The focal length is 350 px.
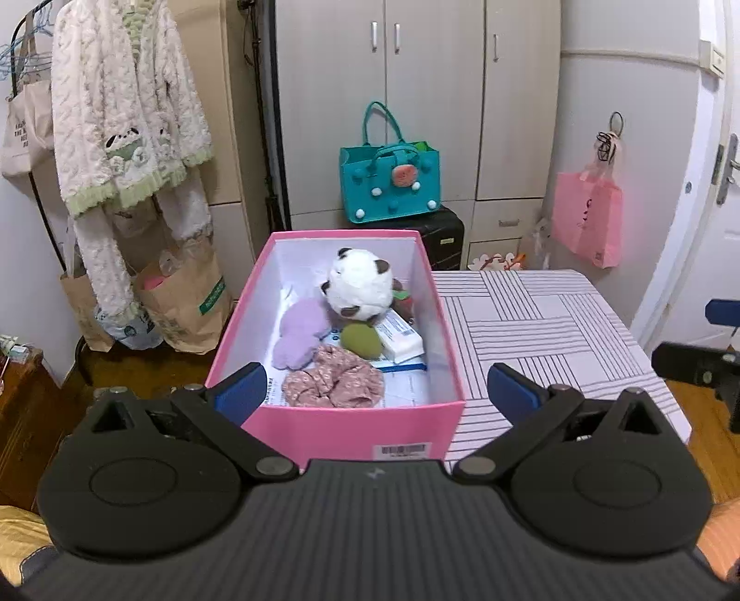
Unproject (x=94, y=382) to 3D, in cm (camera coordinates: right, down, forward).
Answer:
(-121.4, 42.3, 109.3)

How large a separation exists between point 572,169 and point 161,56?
147.0cm

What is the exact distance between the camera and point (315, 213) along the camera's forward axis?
117.3 cm

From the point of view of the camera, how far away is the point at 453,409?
0.788 feet

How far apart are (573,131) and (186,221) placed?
4.870ft

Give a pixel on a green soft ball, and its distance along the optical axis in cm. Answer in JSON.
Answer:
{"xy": [361, 341], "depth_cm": 39.2}

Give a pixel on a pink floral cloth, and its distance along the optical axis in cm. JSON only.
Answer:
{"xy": [333, 384], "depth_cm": 34.5}

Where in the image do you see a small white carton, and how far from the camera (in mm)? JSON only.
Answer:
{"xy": [400, 340], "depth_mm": 398}

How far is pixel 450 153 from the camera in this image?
1.150 metres

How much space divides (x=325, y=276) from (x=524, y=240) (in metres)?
1.184

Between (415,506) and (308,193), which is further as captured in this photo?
(308,193)

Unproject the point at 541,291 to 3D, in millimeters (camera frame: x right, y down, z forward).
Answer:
(288, 12, 541)

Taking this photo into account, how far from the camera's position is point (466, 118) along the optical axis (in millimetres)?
1083

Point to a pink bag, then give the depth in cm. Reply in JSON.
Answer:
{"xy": [588, 217], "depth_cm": 98.7}

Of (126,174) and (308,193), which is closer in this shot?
(126,174)

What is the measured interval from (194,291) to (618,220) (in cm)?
138.0

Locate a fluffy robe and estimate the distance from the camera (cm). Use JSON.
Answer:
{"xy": [125, 116], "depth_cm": 60.8}

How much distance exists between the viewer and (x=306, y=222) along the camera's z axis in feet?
3.894

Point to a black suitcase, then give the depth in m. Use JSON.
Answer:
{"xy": [444, 236], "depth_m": 1.072}

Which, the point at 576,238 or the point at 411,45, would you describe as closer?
the point at 411,45

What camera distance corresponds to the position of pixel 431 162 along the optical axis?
0.978m

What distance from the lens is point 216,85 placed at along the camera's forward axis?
940 millimetres

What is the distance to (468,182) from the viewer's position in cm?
122.9
